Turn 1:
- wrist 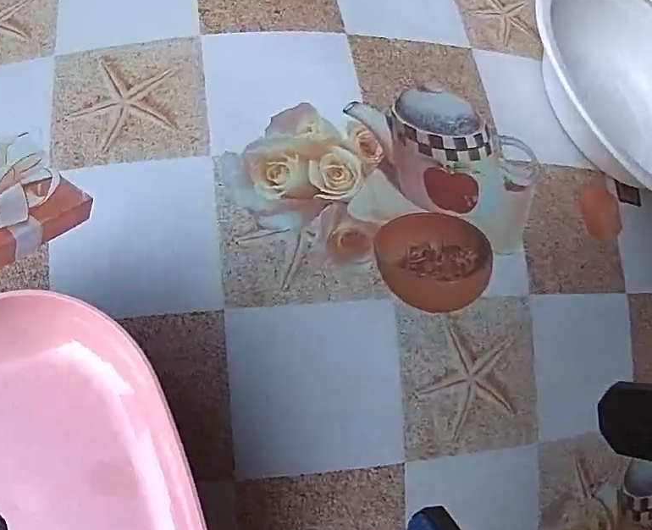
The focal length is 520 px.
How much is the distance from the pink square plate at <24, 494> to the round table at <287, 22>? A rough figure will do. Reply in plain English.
Going straight from the pink square plate at <24, 494> to the round table at <287, 22> covers 9 inches.
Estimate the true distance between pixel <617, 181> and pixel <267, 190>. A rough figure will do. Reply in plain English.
The actual distance between pixel <617, 181> and pixel <267, 190> is close to 8 inches.
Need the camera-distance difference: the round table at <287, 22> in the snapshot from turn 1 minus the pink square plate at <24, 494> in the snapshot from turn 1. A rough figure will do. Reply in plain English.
Seen from the camera, the round table at <287, 22> in the snapshot from turn 1 lies further off than the pink square plate at <24, 494> in the snapshot from turn 1 by about 3 inches.
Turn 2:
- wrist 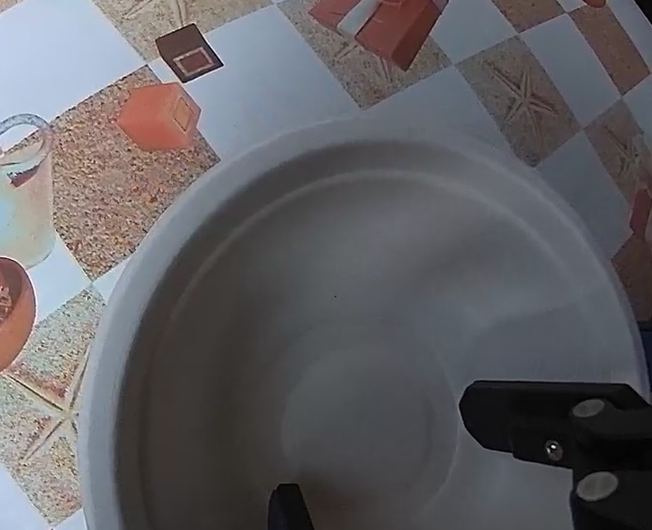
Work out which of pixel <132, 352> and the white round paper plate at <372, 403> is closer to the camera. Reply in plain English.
Weighing pixel <132, 352> against the white round paper plate at <372, 403> for camera distance, the nearer is pixel <132, 352>.
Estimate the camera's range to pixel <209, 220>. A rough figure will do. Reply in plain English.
The distance between the lens and pixel <209, 220> is 4 inches.
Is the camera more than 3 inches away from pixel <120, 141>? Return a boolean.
True
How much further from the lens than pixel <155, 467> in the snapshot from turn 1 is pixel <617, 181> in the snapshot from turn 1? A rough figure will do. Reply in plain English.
From the camera, pixel <617, 181> in the snapshot from turn 1 is more distant than pixel <155, 467> in the snapshot from turn 1 by 4 inches.
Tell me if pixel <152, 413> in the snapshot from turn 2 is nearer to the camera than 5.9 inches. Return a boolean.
True
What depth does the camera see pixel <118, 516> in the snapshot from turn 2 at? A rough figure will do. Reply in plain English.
Pixel <118, 516> in the snapshot from turn 2 is at a depth of 3 inches.
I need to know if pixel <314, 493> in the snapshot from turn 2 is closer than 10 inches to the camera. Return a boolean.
True
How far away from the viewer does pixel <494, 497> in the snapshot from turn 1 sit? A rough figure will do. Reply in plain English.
Pixel <494, 497> in the snapshot from turn 1 has a depth from the camera of 8 inches.
